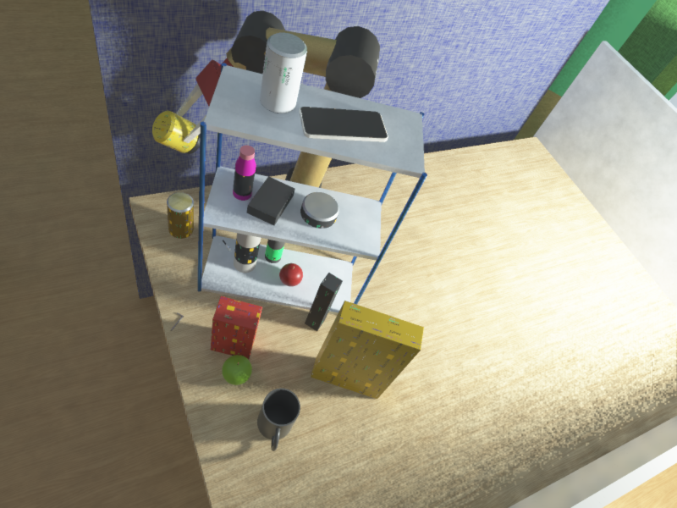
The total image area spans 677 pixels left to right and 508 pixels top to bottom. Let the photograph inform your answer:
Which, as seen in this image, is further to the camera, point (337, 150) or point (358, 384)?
point (358, 384)

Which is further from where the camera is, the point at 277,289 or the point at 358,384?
the point at 277,289

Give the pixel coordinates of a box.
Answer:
(323, 300)

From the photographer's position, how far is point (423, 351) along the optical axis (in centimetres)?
133.3

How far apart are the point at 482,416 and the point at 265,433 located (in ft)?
1.819

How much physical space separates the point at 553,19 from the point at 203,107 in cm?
116.2

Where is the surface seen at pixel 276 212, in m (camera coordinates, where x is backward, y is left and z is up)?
(-1.083, 0.135, 0.089)

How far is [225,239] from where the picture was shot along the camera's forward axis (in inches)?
54.09

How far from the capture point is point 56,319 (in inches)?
74.18

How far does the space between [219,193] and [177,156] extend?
0.437 meters

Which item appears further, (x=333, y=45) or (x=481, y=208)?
(x=481, y=208)

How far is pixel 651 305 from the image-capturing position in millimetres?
1633

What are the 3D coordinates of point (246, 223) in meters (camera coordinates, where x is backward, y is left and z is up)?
(-1.082, 0.199, 0.065)

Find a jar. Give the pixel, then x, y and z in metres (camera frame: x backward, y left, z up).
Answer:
(174, 132), at (-1.189, 0.390, 0.289)

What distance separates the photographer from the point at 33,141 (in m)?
2.326

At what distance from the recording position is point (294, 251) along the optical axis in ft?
4.662

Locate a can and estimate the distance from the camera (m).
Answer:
(180, 215), 1.270 m

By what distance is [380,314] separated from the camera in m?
1.018

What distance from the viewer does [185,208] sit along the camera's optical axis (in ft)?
4.151

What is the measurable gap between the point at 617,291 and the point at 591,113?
0.642 m
